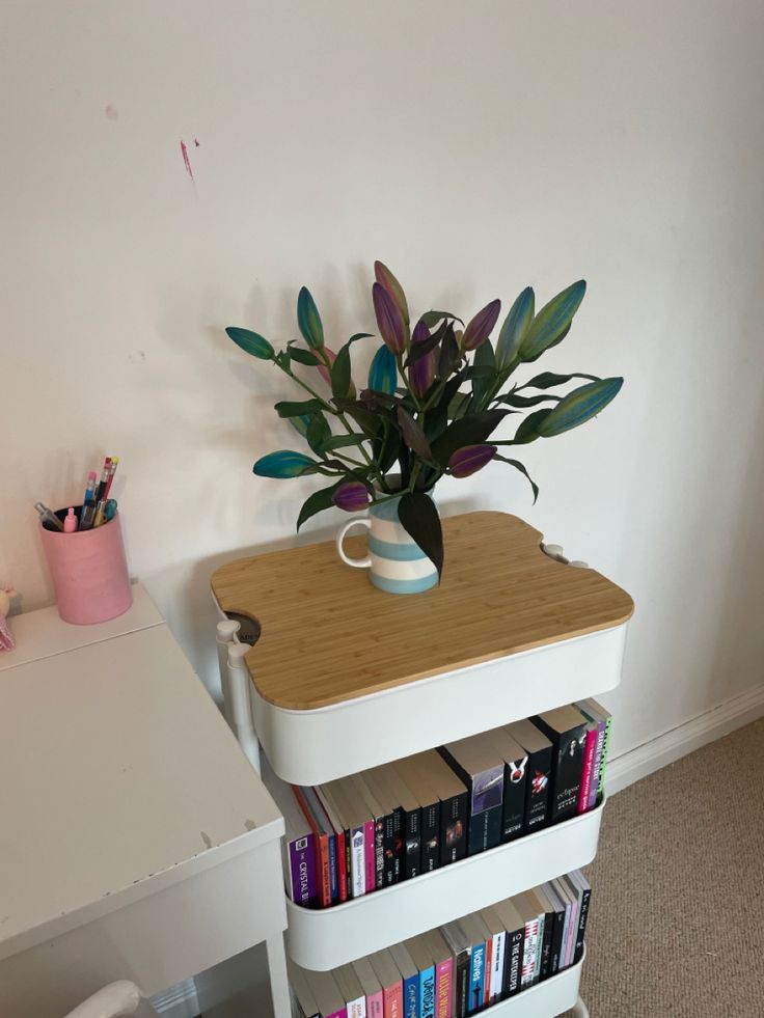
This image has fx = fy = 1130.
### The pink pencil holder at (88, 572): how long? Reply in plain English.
The longest measurement of the pink pencil holder at (88, 572) is around 0.12 meters.

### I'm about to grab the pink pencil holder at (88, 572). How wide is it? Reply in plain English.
The real-world width of the pink pencil holder at (88, 572) is close to 0.08 meters.

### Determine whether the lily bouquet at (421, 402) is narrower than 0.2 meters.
No.

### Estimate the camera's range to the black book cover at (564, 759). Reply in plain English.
The distance from the camera to the black book cover at (564, 759) is 1.32 meters.

